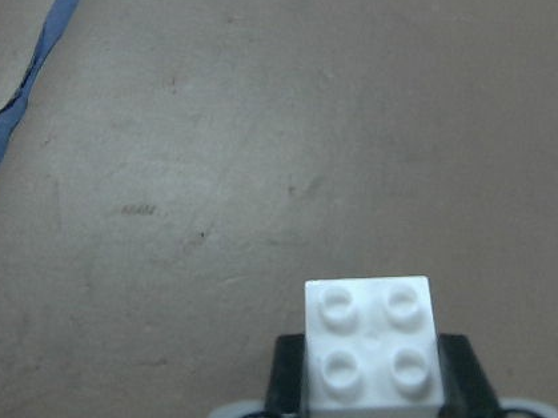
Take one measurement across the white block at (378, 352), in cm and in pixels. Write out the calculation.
Physical span ≈ 3.0 cm
Opposite edges: (307, 355), (436, 350)
Apparent span = √((436 − 307)² + (355 − 350)²) = 129 px
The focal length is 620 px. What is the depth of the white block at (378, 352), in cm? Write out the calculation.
Distance = focal length × physical span / apparent span = 620 × 3.0 / 129 = 14.4 cm
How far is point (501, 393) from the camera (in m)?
0.174
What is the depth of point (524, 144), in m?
0.220
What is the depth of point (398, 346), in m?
0.145
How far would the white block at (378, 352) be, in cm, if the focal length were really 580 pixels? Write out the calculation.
Distance = focal length × physical span / apparent span = 580 × 3.0 / 129 = 13.5 cm
